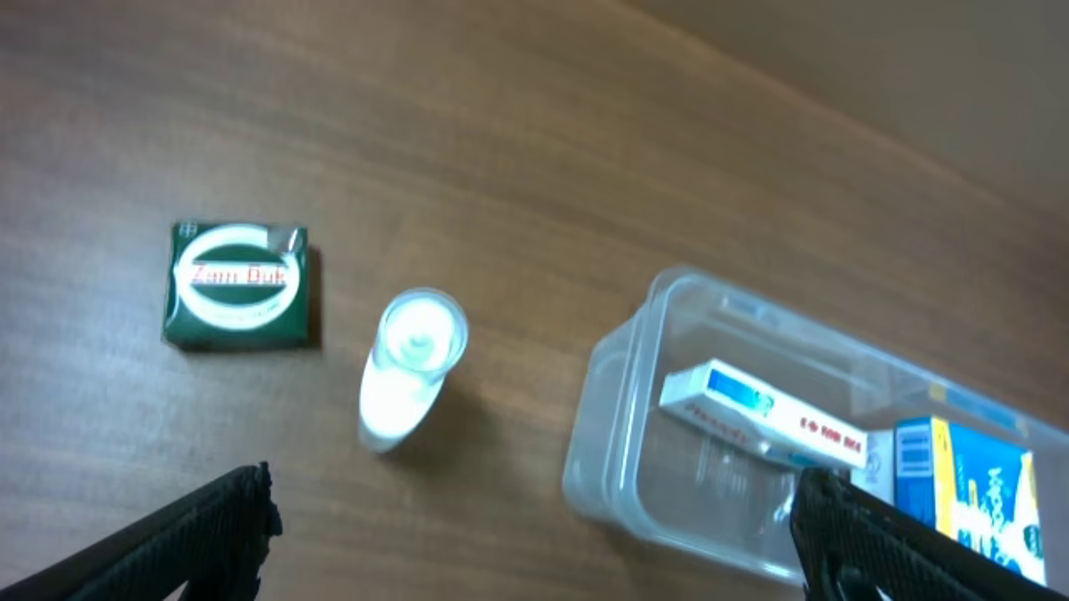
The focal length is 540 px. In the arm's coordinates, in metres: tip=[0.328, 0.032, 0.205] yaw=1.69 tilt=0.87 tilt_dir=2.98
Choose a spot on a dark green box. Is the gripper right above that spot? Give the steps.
Dark green box: pixel (239, 261)
Going straight down, the gripper lands at: (405, 503)
Error right in the picture: about -0.096 m
Error up in the picture: about 0.113 m
Picture right, in the arm's axes = (cos(yaw), sin(yaw)) = (cos(1.69), sin(1.69)) = (-0.119, 0.993)
Picture up, in the arm's axes = (-sin(yaw), cos(yaw)) = (-0.993, -0.119)
Move = error right * picture right + error up * picture up = -0.096 * (-0.119, 0.993) + 0.113 * (-0.993, -0.119) = (-0.101, -0.109) m
Goal = tip + move = (0.328, 0.032) + (-0.101, -0.109) = (0.227, -0.077) m
Distance to move = sqrt((-0.101)^2 + (-0.109)^2) = 0.149 m
Lined up (within 0.02 m)? 0.149 >= 0.02, so no
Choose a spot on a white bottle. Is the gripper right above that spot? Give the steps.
White bottle: pixel (421, 341)
Going straight down, the gripper lands at: (405, 503)
Error right in the picture: about -0.012 m, after correcting for the viewing angle (in raw pixels, the point is right of the landing spot)
Error up in the picture: about 0.049 m
Picture right, in the arm's axes = (cos(yaw), sin(yaw)) = (cos(1.69), sin(1.69)) = (-0.119, 0.993)
Picture up, in the arm's axes = (-sin(yaw), cos(yaw)) = (-0.993, -0.119)
Move = error right * picture right + error up * picture up = -0.012 * (-0.119, 0.993) + 0.049 * (-0.993, -0.119) = (-0.047, -0.018) m
Goal = tip + move = (0.328, 0.032) + (-0.047, -0.018) = (0.281, 0.014) m
Distance to move = sqrt((-0.047)^2 + (-0.018)^2) = 0.050 m
Lined up (within 0.02 m)? 0.050 >= 0.02, so no
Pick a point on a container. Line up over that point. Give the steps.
Container: pixel (658, 481)
Going straight down, the gripper lands at: (405, 503)
Error right in the picture: about 0.153 m
Error up in the picture: about 0.015 m
Picture right, in the arm's axes = (cos(yaw), sin(yaw)) = (cos(1.69), sin(1.69)) = (-0.119, 0.993)
Picture up, in the arm's axes = (-sin(yaw), cos(yaw)) = (-0.993, -0.119)
Move = error right * picture right + error up * picture up = 0.153 * (-0.119, 0.993) + 0.015 * (-0.993, -0.119) = (-0.033, 0.150) m
Goal = tip + move = (0.328, 0.032) + (-0.033, 0.150) = (0.295, 0.182) m
Distance to move = sqrt((-0.033)^2 + 0.150^2) = 0.154 m
Already lined up (within 0.02 m)? 0.154 >= 0.02, so no
